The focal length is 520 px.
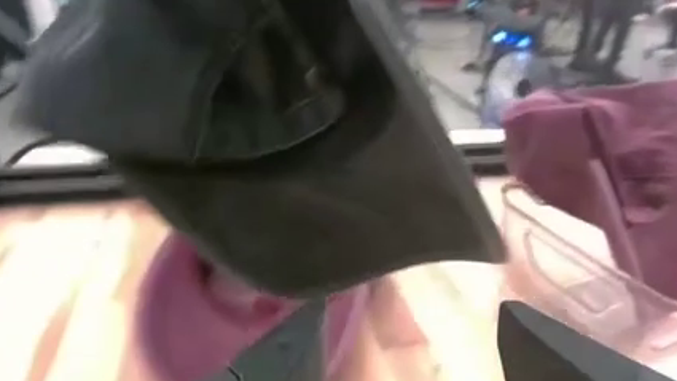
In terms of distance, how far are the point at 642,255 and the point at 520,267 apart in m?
0.121

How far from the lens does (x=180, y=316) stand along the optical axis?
349 mm

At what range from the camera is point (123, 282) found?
43.9 cm

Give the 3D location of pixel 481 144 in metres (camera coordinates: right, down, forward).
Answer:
(0.201, -0.064, 0.717)

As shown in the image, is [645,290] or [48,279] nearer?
[645,290]

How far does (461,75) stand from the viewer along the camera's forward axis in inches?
155.14

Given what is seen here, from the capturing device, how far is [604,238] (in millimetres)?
380

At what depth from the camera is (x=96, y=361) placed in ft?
1.156

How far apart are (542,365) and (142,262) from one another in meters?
0.442

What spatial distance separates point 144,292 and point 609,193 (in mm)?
322

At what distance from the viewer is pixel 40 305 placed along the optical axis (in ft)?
1.346

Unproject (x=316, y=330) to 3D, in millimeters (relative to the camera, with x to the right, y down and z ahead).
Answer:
(-4, 24, 88)

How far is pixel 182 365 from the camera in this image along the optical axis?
12.59 inches

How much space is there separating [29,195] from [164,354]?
1.145 ft

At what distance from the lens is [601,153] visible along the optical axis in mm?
344

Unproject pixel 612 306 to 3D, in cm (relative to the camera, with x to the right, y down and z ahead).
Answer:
(15.5, 6.6, 27.9)

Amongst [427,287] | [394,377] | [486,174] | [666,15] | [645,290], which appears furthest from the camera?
[666,15]

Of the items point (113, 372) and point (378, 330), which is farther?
point (378, 330)

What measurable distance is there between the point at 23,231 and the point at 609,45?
4.775 metres

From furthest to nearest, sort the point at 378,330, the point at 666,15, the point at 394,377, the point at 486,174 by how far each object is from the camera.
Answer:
the point at 666,15
the point at 486,174
the point at 378,330
the point at 394,377

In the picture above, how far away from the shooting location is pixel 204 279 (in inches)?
15.84

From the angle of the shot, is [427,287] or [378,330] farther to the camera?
[427,287]

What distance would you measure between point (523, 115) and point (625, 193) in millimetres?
126
